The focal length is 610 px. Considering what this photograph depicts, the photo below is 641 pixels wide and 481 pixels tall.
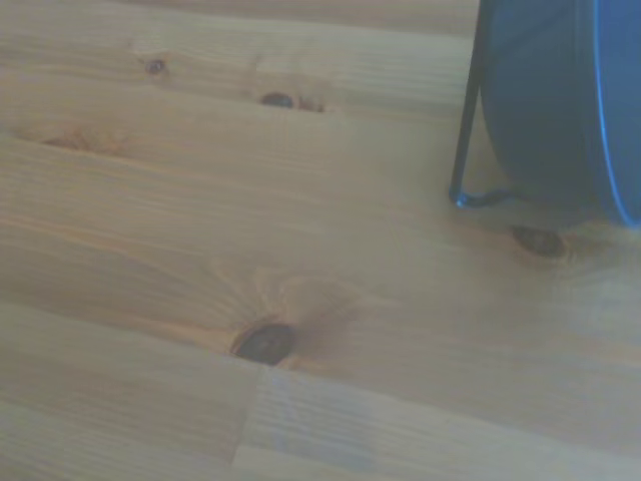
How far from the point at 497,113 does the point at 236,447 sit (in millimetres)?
182

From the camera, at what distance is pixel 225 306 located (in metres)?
0.306

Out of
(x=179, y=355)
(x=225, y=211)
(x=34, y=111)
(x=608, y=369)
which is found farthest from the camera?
(x=34, y=111)

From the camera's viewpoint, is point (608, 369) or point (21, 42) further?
point (21, 42)

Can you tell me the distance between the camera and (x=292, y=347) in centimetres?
29.4

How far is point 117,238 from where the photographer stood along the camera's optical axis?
0.328 metres

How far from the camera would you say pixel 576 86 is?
0.208 meters

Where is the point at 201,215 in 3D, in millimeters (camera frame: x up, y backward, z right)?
(15, -327, -62)

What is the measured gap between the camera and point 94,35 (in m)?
0.382

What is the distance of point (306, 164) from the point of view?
330 millimetres

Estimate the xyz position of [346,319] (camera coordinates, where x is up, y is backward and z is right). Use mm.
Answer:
(-36, -296, 13)

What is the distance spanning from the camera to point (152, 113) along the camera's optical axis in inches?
13.99

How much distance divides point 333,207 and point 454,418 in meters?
0.118

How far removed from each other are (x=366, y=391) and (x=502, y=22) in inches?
6.49

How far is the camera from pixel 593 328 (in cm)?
27.9

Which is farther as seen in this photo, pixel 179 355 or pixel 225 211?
pixel 225 211

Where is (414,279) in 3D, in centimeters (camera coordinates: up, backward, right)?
(-1.7, -29.8, 4.6)

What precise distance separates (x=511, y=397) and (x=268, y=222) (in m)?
0.144

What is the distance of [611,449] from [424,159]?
0.159 m

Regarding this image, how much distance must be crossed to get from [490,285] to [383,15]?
172 mm

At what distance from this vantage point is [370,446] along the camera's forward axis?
0.273 meters

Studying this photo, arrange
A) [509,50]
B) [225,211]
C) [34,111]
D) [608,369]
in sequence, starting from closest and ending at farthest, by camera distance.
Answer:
[509,50] < [608,369] < [225,211] < [34,111]

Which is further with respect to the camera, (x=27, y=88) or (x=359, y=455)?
(x=27, y=88)
